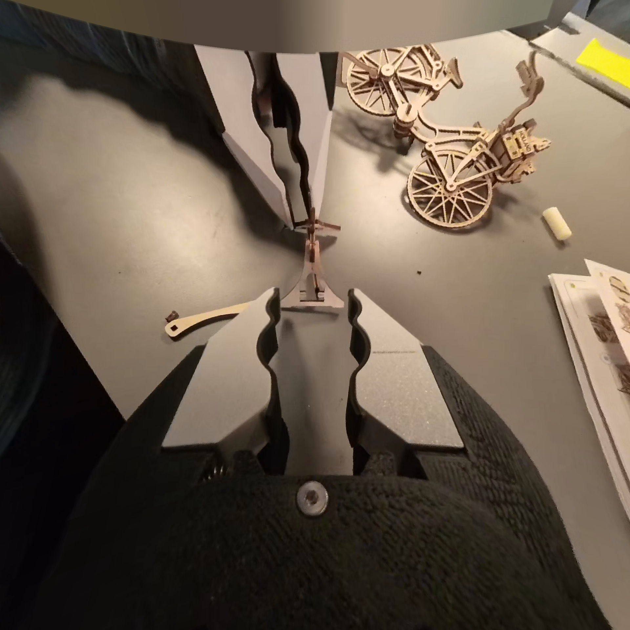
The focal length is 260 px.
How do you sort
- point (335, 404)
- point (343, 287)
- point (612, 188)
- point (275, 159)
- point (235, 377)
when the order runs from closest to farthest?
point (235, 377) < point (335, 404) < point (343, 287) < point (275, 159) < point (612, 188)

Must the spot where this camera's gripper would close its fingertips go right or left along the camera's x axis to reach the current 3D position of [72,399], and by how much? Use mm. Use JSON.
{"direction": "left", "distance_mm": 165}

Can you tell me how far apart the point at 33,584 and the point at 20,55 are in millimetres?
394

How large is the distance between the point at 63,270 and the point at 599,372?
336 millimetres

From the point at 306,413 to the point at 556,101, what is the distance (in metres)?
0.438

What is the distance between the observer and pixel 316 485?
0.052 meters

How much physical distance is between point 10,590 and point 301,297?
225mm

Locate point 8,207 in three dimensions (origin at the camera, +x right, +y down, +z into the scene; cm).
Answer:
(-19.8, -6.9, 17.1)

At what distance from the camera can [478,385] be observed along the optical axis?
0.530ft

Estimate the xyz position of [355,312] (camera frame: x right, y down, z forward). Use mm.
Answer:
(19, -1, 120)

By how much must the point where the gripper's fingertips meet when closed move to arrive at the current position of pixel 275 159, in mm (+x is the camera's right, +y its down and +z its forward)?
(-32, -112, 61)

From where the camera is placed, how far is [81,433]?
18.3 cm

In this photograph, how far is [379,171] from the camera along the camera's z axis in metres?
0.223

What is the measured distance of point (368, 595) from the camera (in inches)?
1.55

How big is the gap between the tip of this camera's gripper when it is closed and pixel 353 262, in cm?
4.9

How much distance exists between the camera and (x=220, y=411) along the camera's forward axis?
0.233 ft

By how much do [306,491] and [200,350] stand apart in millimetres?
60

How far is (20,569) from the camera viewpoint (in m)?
0.147

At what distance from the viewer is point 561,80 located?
1.055 ft

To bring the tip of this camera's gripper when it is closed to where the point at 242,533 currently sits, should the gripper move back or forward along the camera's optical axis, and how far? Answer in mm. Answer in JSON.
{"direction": "back", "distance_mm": 108}

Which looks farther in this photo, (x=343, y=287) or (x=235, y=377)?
(x=343, y=287)

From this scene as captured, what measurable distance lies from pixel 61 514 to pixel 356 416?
219 millimetres

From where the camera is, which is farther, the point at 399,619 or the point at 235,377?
the point at 235,377

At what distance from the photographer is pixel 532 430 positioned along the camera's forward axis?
154mm

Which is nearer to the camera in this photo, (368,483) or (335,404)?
(368,483)

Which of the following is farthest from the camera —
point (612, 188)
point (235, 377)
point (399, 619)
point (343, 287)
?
point (612, 188)

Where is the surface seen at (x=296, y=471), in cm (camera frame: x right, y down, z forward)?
(-0.9, 7.9, 13.3)
